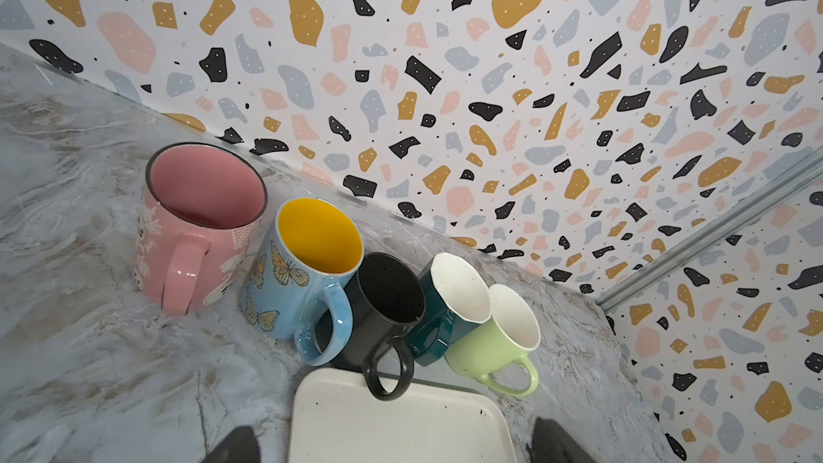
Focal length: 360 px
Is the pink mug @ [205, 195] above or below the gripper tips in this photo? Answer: above
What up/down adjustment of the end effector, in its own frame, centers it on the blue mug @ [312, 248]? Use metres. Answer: down 0.084 m
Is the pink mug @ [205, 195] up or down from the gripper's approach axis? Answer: down
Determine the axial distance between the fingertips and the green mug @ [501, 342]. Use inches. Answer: 9.9 in
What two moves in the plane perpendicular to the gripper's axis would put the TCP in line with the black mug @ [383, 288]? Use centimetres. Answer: left 1.1 cm and down 13.6 cm
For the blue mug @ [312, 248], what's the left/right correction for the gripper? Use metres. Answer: left 0.082 m
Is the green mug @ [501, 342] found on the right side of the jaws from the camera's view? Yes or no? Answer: yes
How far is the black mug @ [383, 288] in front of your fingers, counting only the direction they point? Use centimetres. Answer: 27.2 cm
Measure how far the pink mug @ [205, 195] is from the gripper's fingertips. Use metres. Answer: 0.298 m
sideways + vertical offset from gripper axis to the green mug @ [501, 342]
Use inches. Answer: right 4.8 in and down 7.5 in
